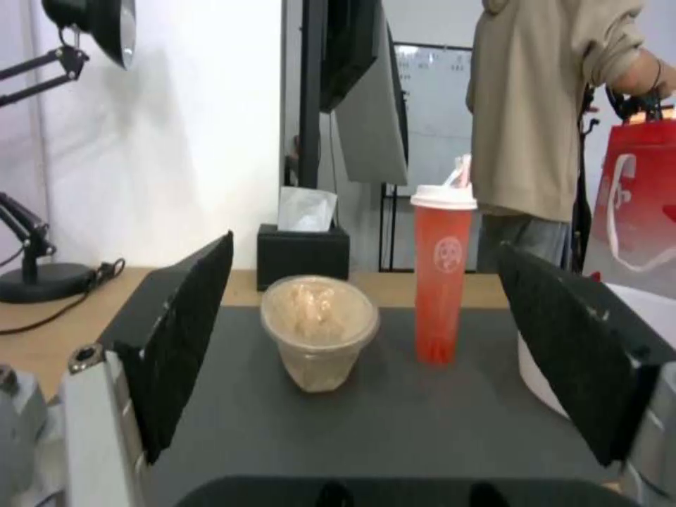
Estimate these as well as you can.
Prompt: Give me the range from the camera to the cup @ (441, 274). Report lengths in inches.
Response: Maybe 18.0 in.

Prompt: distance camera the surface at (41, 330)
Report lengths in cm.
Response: Depth: 51.2 cm.

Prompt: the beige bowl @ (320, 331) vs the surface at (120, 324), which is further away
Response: Probably the beige bowl @ (320, 331).

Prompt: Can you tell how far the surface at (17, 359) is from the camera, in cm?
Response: Depth: 44.0 cm.

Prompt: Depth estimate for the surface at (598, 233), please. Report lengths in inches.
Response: That's 23.7 in.

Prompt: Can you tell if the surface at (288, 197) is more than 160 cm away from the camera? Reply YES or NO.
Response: NO.

